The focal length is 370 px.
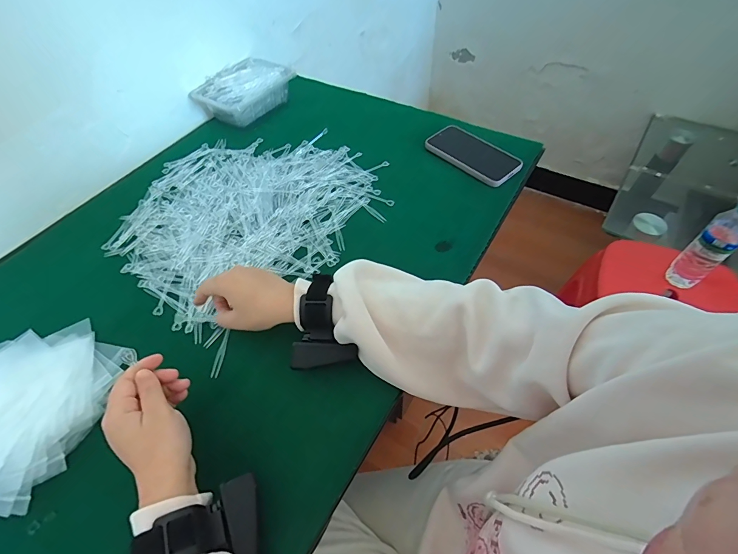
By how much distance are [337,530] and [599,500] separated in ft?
1.152

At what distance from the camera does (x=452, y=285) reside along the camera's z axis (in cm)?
40.7

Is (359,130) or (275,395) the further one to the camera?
(359,130)

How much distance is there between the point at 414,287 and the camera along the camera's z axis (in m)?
0.414

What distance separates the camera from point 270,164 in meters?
0.630

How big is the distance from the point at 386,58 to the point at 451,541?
1.385 m

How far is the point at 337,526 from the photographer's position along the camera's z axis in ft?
1.564

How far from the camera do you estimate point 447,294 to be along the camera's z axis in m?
0.390

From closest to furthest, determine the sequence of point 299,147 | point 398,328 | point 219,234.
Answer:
point 398,328, point 219,234, point 299,147

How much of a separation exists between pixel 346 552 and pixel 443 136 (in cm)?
63.7

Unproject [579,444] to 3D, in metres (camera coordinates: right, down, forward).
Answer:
(0.161, 0.128, 0.282)

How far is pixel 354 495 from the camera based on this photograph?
0.527 meters

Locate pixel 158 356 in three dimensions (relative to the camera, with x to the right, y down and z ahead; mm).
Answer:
(-213, 81, 373)

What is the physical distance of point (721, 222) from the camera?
693mm

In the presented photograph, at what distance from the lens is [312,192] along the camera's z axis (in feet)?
1.927

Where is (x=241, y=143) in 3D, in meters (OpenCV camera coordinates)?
(-0.241, -0.253, 0.700)

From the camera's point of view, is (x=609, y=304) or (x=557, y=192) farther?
(x=557, y=192)

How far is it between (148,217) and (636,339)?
0.634m

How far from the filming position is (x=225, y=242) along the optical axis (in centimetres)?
53.1

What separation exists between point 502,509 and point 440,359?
13.4cm

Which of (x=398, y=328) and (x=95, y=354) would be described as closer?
(x=398, y=328)

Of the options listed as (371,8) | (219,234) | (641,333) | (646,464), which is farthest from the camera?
(371,8)

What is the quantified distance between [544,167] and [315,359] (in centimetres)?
146.0
